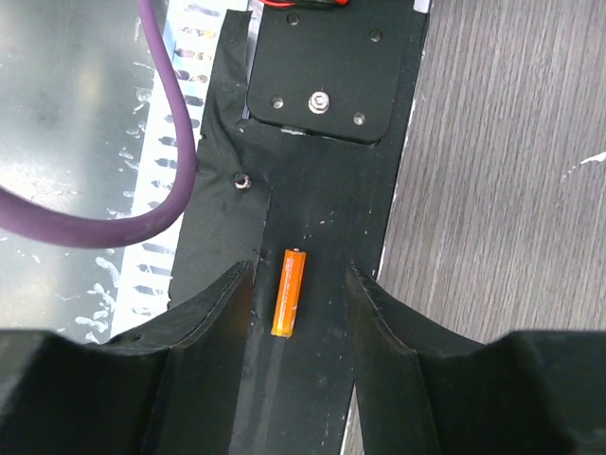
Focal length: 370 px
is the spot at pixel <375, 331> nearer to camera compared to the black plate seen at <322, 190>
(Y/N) Y.
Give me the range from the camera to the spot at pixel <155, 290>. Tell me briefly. About 19 centimeters from the camera.
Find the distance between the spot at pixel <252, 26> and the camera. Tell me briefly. Maybe 18 centimeters.
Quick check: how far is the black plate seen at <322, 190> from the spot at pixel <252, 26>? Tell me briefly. ~9 centimeters
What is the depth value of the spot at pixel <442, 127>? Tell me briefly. Estimated at 19 centimeters.
